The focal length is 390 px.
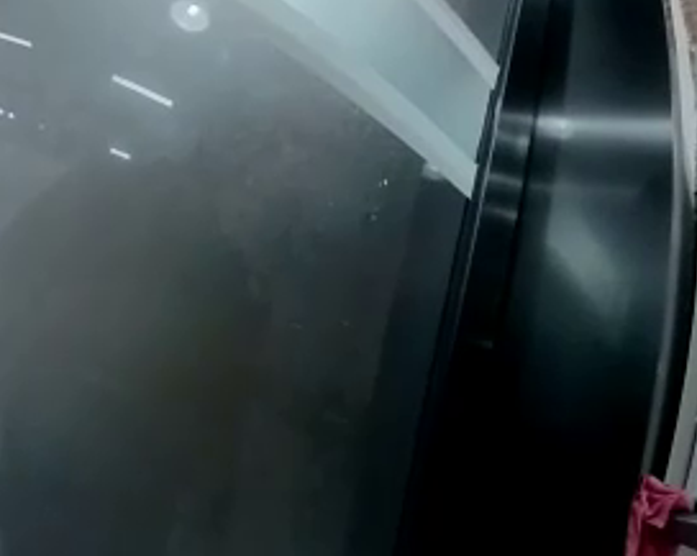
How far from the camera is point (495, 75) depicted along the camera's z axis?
0.565m

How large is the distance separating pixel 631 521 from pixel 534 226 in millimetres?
403

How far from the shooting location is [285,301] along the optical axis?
33.5 cm

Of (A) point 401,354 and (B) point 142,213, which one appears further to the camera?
(A) point 401,354

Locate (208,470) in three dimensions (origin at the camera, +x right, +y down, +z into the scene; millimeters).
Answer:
(-113, 140, 273)

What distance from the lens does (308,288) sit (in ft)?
1.146

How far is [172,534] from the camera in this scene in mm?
245

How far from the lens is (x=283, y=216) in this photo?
342 millimetres

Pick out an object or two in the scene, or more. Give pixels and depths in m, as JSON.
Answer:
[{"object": "cloth", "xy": [652, 539], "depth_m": 0.249}]

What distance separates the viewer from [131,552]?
22.6 cm

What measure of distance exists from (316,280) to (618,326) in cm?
33.5

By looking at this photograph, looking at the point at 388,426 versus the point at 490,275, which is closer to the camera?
the point at 388,426

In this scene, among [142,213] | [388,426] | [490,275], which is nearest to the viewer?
[142,213]

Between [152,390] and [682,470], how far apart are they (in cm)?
61.1

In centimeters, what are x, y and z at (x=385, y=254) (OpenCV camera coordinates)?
(3.7, -2.4, 40.5)

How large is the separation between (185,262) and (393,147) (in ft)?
0.808

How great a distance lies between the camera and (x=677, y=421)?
14.95 inches

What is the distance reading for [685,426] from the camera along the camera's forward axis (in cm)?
37.0
